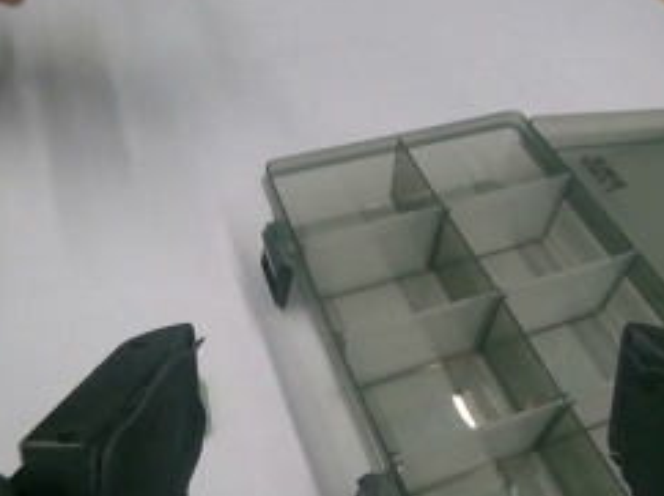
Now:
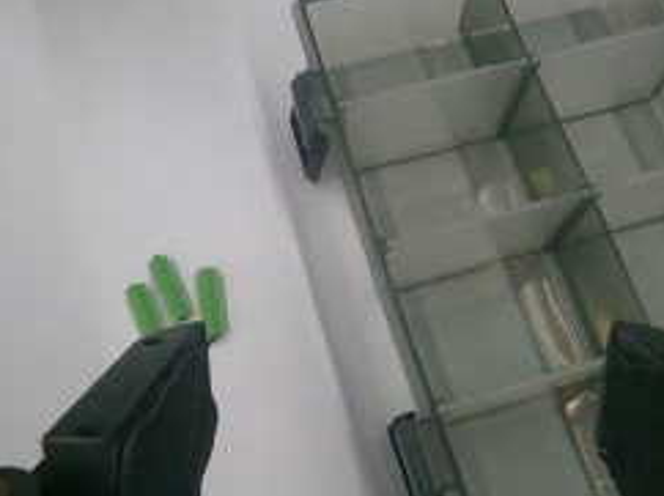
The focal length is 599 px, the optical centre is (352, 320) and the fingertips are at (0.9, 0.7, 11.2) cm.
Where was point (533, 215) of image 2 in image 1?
[457, 313]
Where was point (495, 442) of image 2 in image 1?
out of view
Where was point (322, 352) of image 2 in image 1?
[293, 442]
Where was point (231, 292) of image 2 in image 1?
[213, 398]
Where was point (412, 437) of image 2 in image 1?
[374, 492]
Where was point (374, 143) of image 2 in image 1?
[331, 275]
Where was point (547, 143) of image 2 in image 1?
[467, 272]
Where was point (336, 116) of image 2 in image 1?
[298, 251]
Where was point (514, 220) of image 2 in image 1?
[443, 318]
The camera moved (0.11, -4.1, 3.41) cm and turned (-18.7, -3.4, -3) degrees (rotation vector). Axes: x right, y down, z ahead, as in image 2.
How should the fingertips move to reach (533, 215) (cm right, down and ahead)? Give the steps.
Same point in image 1: (457, 313)
Lens distortion: small
Without the rotation = (457, 313) rotated by (18.7, 3.4, 3) degrees = (507, 115)
Shift in y = 115 − 215 = -100 px
Pixels from centre = 115 − 320 = -205 px
Depth = (focal length × move down − pixels from centre × move ahead) ÷ shift = (599 × (-4.1) − (-205) × 3.41) ÷ (-100) = (-2455.9 − (-699.05)) ÷ (-100) = -1756.85 ÷ (-100) = 17.6 cm
Right of the camera = (x − centre x) × depth ÷ focal length = (533 − 352) × 17.6 ÷ 599 = 5.3 cm
Down from the camera = (y − centre y) × depth ÷ focal length = (215 − 320) × 17.6 ÷ 599 = -3.1 cm
From the fingertips = (right, down, depth) − fingertips = (5.3, -3.1, 17.6) − (0.9, 0.7, 11.2) = (4.4, -3.8, 6.4) cm
Would the fingertips close on that exact spot? no
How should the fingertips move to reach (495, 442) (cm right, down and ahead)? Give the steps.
Same point in image 1: out of view, so can't triangulate
Depth by eye ≈ 19.4 cm
Right of the camera = (x − centre x) × depth ÷ focal length = (495 − 352) × 19.4 ÷ 599 = 4.6 cm
Down from the camera = (y − centre y) × depth ÷ focal length = (442 − 320) × 19.4 ÷ 599 = 4.0 cm
From the fingertips = (right, down, depth) − fingertips = (4.6, 4.0, 19.4) − (0.9, 0.7, 11.2) = (3.7, 3.3, 8.2) cm
Would the fingertips close on that exact spot? no
